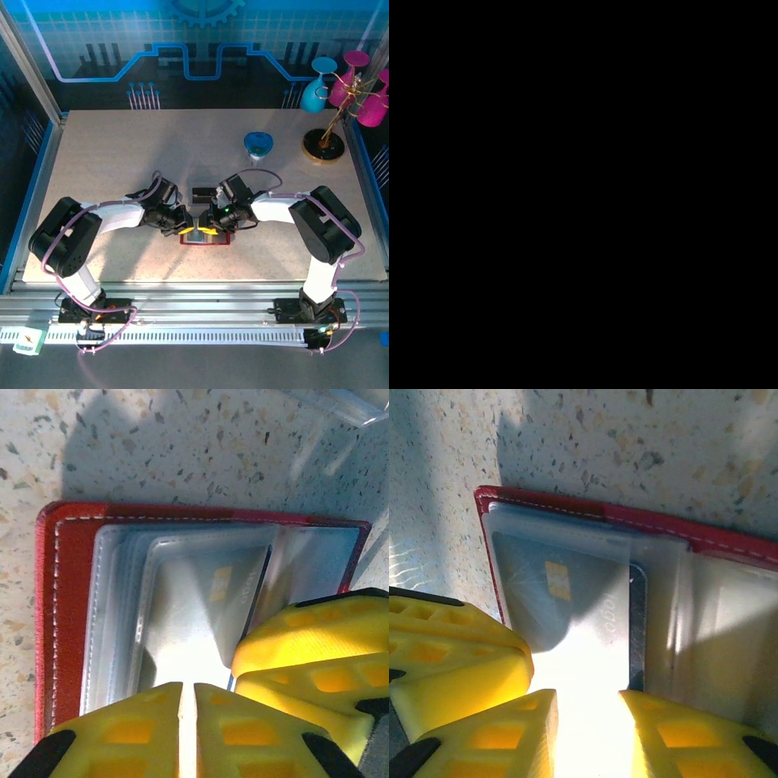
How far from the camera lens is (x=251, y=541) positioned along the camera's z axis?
10.9cm

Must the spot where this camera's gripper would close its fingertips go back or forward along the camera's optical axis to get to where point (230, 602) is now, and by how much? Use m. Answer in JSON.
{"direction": "forward", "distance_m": 0.021}

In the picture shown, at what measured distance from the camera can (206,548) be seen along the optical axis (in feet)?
0.306

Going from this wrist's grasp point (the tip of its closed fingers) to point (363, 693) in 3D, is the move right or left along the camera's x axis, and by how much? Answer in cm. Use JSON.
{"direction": "right", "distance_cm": 4.5}

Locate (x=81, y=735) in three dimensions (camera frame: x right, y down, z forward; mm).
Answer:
(-22, 30, 61)

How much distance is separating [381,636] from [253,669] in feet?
0.160

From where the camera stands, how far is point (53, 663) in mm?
78

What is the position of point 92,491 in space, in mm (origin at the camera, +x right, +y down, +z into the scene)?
(-23, -21, 70)

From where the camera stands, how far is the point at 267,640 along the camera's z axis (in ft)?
0.401

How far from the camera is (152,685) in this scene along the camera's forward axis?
10.1 cm

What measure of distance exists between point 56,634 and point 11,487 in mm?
35

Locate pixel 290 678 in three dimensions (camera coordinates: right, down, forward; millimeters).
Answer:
(28, 28, 94)

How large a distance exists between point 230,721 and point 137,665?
3.4 centimetres

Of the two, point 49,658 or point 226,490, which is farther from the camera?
point 226,490

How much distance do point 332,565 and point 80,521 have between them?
13.1cm

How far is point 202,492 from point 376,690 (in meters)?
0.070

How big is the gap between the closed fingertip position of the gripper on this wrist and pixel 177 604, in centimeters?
2.8

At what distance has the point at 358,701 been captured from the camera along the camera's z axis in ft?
0.258

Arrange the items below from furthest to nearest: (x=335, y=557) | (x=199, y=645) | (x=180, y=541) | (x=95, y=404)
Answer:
1. (x=335, y=557)
2. (x=199, y=645)
3. (x=180, y=541)
4. (x=95, y=404)

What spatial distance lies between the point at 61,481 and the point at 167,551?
0.030 metres

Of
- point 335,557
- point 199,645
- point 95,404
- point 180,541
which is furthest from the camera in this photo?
point 335,557

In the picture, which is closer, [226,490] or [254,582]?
[226,490]

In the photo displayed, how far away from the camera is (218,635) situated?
11.8cm

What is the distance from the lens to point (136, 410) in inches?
2.72

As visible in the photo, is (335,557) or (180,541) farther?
(335,557)

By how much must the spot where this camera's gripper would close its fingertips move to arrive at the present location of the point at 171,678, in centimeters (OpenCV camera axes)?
(-0.6, -0.1, 1.6)

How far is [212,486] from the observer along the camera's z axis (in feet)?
0.303
